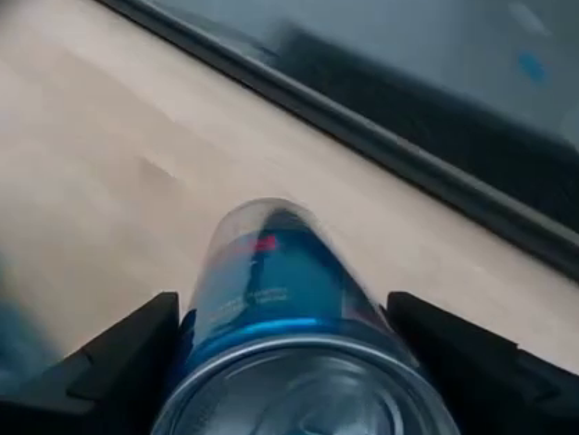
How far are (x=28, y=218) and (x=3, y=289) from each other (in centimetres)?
7.4

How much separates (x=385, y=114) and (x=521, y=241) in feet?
0.469

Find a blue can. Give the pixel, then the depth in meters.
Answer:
[282,324], 0.072 meters

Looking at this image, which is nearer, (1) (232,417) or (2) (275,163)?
(1) (232,417)

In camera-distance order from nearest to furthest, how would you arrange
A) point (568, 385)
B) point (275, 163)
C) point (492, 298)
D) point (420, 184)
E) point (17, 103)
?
point (568, 385), point (492, 298), point (420, 184), point (275, 163), point (17, 103)

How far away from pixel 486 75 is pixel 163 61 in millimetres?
304

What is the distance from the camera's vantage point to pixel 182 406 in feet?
0.226

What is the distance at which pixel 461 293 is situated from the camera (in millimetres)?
336

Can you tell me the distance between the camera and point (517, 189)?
13.72 inches

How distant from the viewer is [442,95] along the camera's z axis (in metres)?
0.393

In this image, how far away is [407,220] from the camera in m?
0.361

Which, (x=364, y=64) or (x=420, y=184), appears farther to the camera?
(x=364, y=64)

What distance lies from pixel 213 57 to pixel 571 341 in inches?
14.68

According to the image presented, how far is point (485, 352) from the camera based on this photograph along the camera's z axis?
7.7cm

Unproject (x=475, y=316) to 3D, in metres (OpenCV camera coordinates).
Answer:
(0.130, 0.070, 0.330)

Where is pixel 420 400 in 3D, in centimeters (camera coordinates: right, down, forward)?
(2.1, 3.0, 7.5)

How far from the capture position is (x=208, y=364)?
0.069m

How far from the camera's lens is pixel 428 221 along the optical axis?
357 millimetres
